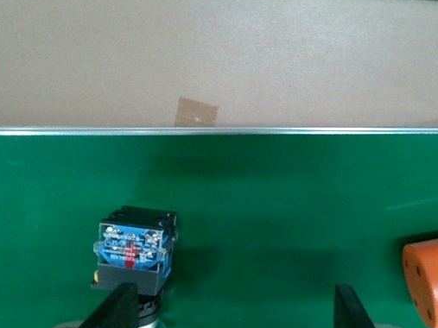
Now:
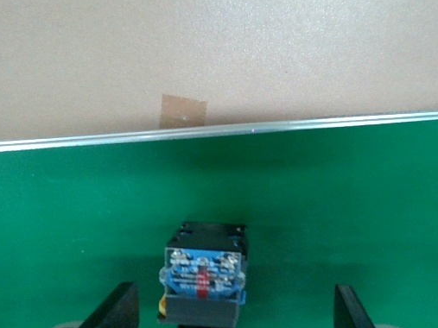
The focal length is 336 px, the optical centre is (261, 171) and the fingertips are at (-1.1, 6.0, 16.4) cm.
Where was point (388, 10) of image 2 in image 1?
[379, 40]
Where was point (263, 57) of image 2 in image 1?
[270, 71]
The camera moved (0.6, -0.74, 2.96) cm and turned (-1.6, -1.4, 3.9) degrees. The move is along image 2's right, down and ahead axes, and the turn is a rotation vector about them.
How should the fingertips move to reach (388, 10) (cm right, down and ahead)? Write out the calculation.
In image 1: (379, 40)
Lens distortion: small
Without the rotation = (379, 40) rotated by (1.6, 1.4, -3.9) degrees = (380, 20)
Shift in y = 20 - 10 = 10 px
Pixels from centre = 20 - 171 = -151 px
Depth = (focal length · move down - pixels from centre · move ahead) / shift = (336 · (-0.74) - (-151) · 2.96) / 10 = (-248.64 - (-446.96)) / 10 = 198.32 / 10 = 19.8 cm
Right of the camera ≈ 7.6 cm
Down from the camera ≈ -9.6 cm
From the fingertips = (right, down, depth) - fingertips = (7.6, -9.6, 19.8) - (-1.1, 6.0, 16.4) = (8.7, -15.6, 3.4) cm
Is that point where the fingertips would close? no
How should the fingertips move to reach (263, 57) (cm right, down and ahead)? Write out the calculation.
In image 1: (270, 71)
Lens distortion: small
Without the rotation = (270, 71) rotated by (1.6, 1.4, -3.9) degrees = (271, 60)
Shift in x = 271 - 263 = 8 px, too small to triangulate
Estimated depth ≈ 20.7 cm
Right of the camera = (x - centre x) · depth / focal length = (263 - 261) · 20.7 / 336 = 0.1 cm
Down from the camera = (y - centre y) · depth / focal length = (57 - 171) · 20.7 / 336 = -7.0 cm
From the fingertips = (right, down, depth) - fingertips = (0.1, -7.0, 20.7) - (-1.1, 6.0, 16.4) = (1.2, -13.0, 4.3) cm
Is that point where the fingertips would close? no
